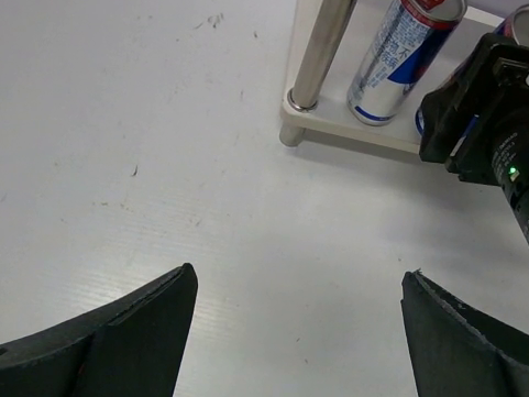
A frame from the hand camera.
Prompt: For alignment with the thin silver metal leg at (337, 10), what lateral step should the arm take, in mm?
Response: right by 18 mm

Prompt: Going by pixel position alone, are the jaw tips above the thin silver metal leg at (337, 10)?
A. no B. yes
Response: A

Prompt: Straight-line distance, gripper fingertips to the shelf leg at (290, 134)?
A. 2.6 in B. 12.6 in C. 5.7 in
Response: B

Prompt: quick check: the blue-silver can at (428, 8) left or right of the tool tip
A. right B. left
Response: A

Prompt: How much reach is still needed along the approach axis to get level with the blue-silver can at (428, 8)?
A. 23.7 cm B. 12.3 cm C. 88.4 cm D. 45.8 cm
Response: A

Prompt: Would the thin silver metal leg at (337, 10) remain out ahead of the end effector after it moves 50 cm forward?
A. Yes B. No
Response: B

